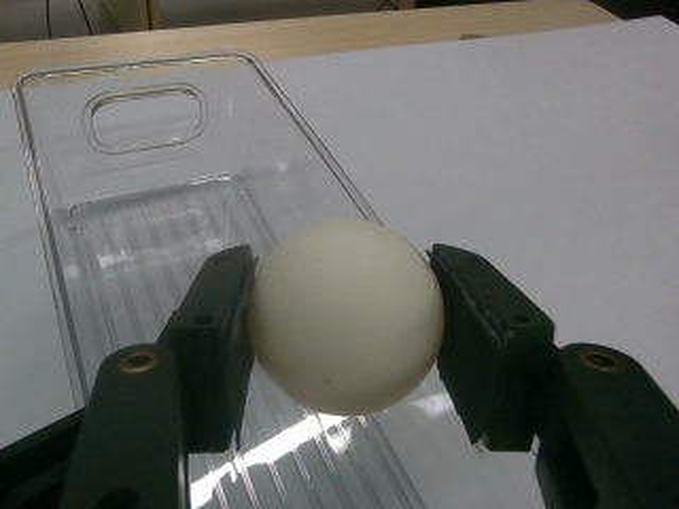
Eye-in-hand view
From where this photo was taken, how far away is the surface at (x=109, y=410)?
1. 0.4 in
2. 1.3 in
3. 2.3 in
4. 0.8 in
3
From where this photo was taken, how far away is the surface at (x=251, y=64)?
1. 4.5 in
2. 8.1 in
2
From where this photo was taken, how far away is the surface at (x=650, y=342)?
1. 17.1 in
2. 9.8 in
2
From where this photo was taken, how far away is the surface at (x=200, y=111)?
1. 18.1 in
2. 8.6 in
2
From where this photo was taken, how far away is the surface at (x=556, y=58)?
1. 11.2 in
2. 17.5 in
2
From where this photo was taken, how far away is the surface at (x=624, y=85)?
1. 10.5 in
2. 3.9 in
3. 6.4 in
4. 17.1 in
4
